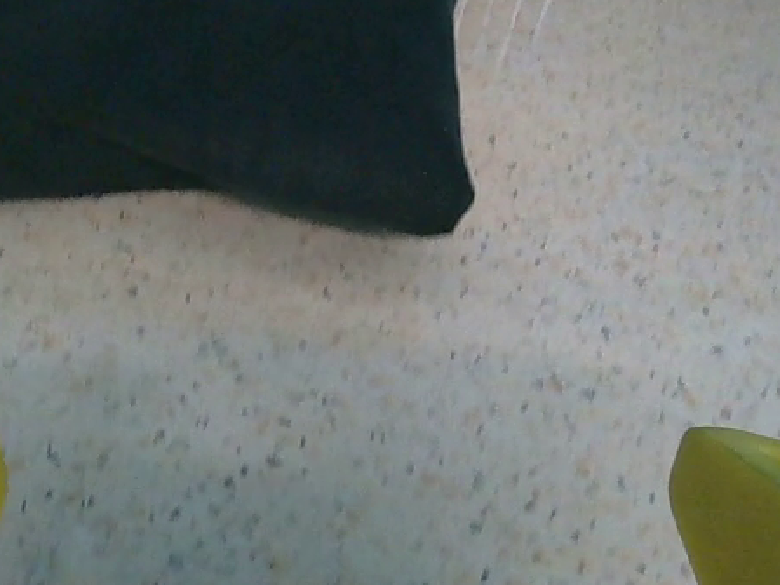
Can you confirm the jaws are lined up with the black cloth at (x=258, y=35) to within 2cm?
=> No.
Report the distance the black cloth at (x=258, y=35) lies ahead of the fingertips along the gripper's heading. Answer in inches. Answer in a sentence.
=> Along the gripper's pointing direction, the black cloth at (x=258, y=35) lies ahead of the fingertips by 7.2in.
